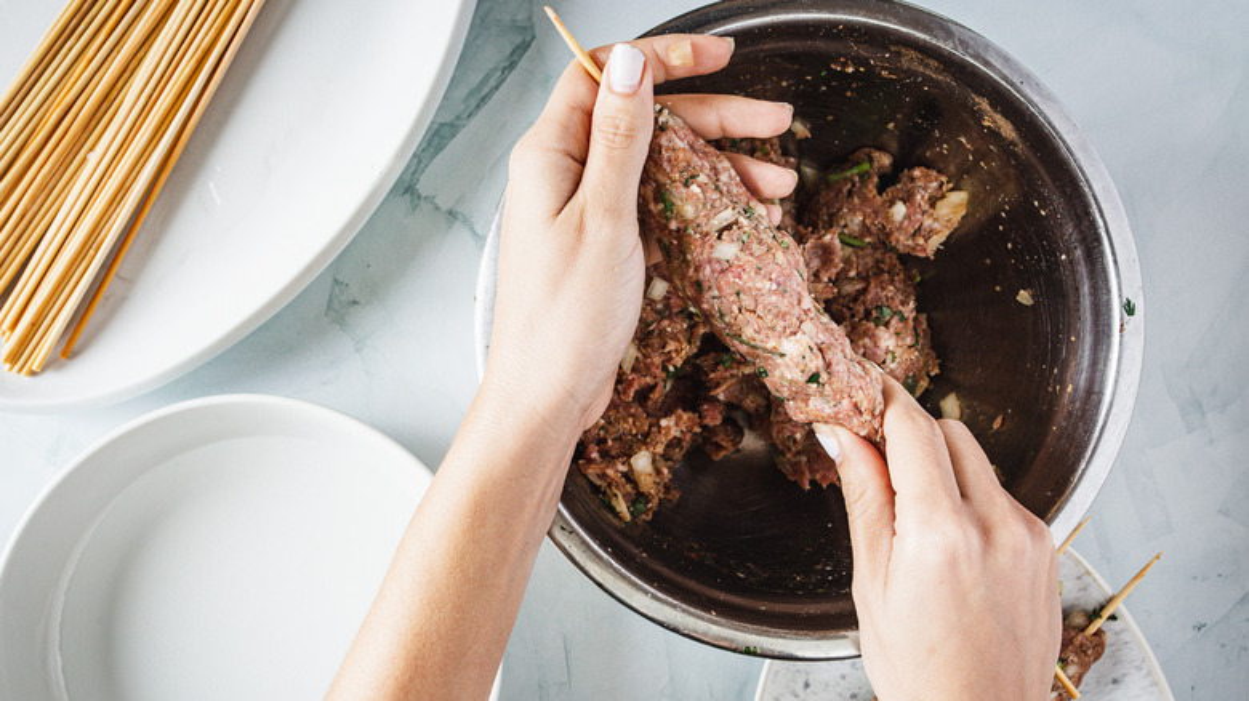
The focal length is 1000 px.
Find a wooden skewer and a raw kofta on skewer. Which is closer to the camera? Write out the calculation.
Wooden skewer: pixel (1120, 597), depth ≈ 41.9 cm
Raw kofta on skewer: pixel (751, 282), depth ≈ 33.9 cm
Compare the depths: 33.9 < 41.9
Answer: raw kofta on skewer
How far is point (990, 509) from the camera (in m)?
0.33
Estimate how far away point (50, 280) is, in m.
0.43
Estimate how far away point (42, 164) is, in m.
0.44
